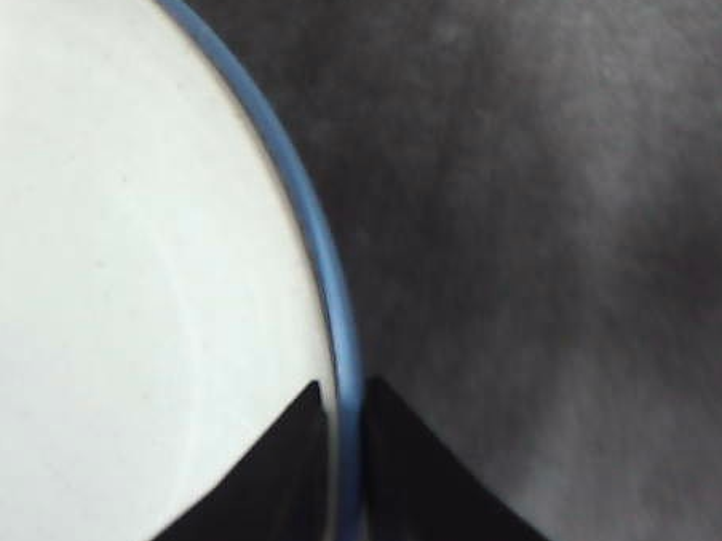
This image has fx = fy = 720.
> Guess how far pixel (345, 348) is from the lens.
11.4 cm.
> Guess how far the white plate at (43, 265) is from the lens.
16.6 cm.
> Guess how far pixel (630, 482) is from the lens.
15.9 cm.
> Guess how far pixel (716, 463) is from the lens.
15.3 cm.
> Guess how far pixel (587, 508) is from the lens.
16.1 cm.
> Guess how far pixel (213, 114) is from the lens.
14.0 cm.
